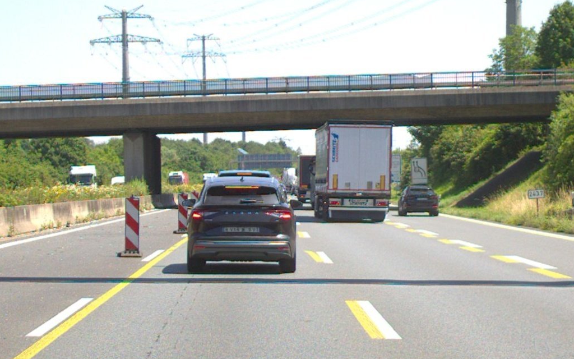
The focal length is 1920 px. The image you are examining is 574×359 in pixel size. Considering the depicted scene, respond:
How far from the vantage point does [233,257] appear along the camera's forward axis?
31.1 meters

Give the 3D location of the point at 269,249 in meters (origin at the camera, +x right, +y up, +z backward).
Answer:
(-0.28, -1.11, -30.88)

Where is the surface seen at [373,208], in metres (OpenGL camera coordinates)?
(3.39, -1.13, -75.47)

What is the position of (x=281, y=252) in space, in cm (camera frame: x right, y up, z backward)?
(-9, -116, -3100)

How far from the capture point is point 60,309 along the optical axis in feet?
73.0

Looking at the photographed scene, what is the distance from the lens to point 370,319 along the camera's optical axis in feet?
69.3

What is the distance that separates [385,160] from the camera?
247 feet

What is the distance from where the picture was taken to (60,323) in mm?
20361

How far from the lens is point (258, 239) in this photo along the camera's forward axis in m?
30.9

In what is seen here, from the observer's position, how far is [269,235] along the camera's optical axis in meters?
30.9

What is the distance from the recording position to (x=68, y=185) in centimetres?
6442

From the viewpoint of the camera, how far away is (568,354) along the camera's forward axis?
56.8 ft
